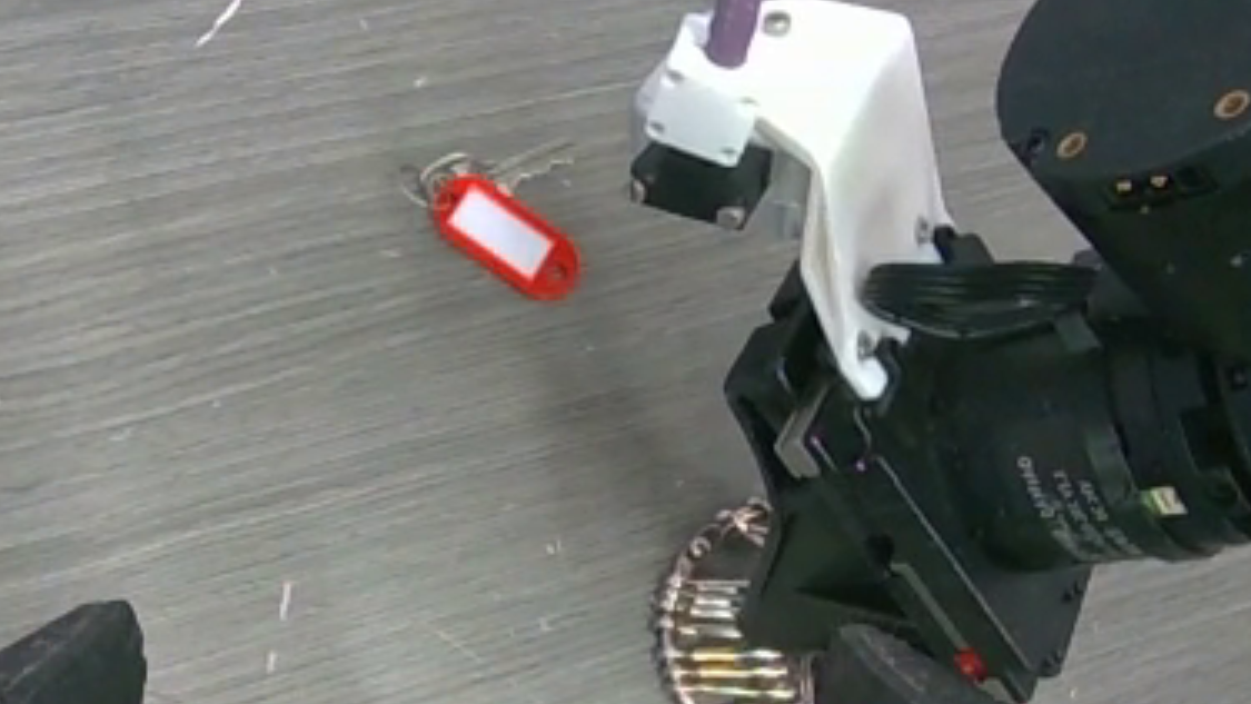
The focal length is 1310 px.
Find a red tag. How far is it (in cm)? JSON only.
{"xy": [482, 221], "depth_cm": 39.1}
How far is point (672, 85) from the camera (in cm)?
23.4
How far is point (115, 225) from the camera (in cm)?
36.8
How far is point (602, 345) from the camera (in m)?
0.398
